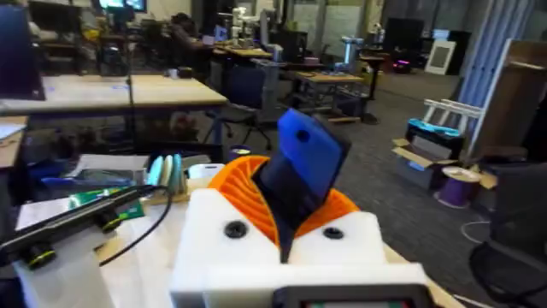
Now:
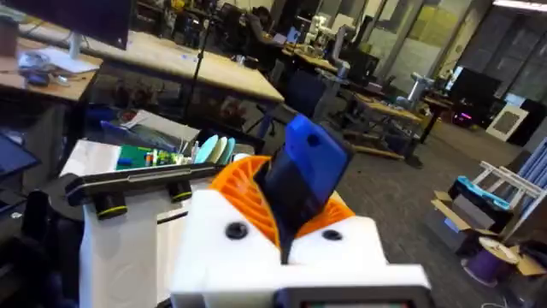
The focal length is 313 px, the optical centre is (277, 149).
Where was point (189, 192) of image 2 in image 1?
[117, 218]
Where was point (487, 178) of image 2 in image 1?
[434, 113]
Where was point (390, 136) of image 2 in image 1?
[341, 102]
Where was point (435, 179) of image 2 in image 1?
[392, 129]
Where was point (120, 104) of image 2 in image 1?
[64, 155]
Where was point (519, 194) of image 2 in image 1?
[464, 119]
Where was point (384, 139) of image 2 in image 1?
[336, 107]
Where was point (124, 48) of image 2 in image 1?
[43, 98]
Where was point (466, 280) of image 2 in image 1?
[442, 210]
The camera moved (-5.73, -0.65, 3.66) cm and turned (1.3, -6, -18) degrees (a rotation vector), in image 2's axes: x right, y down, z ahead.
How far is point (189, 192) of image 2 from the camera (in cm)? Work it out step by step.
In image 1: (117, 218)
Lens distortion: small
With the camera's turn undone = (117, 218) rotated by (-1.3, 6, 18) degrees = (142, 176)
Shift in x = 142 - 189 = -47 px
Pixels from centre = 142 - 277 = -135 px
Depth = (focal length · move right - pixels from centre · move ahead) / shift = (313 · (-5.73) - (-135) · 3.66) / (-47) = (-1793.49 - (-494.1)) / (-47) = -1299.39 / (-47) = 27.6 cm
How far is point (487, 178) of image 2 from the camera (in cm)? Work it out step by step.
In image 1: (434, 113)
Lens distortion: small
With the camera's turn undone = (434, 113) rotated by (-1.3, 6, 18) degrees = (480, 177)
Shift in x = 480 - 487 = -7 px, too small to triangulate
Depth ≈ 337.4 cm
